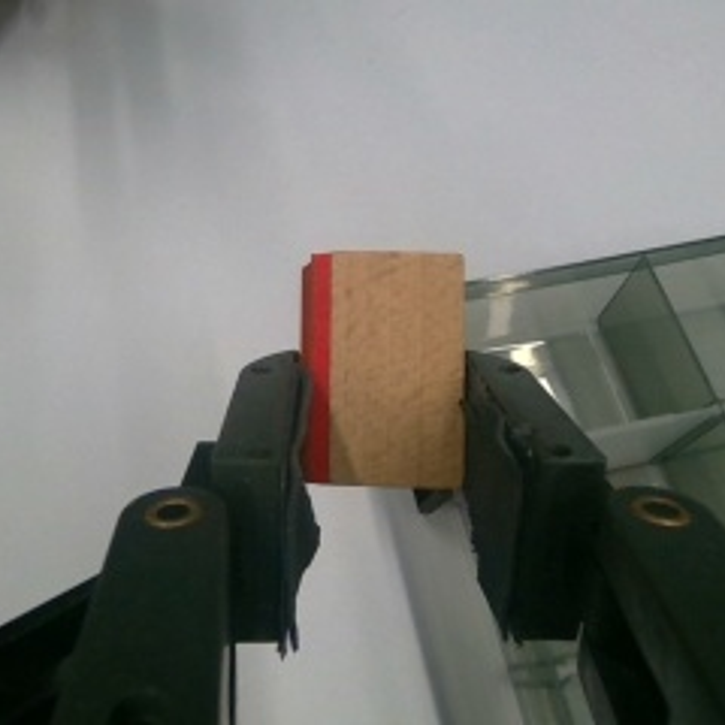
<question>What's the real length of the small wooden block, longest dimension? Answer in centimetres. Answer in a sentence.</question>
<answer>That's around 2.9 cm.</answer>
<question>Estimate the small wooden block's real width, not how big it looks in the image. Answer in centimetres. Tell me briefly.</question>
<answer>2.0 cm wide.</answer>
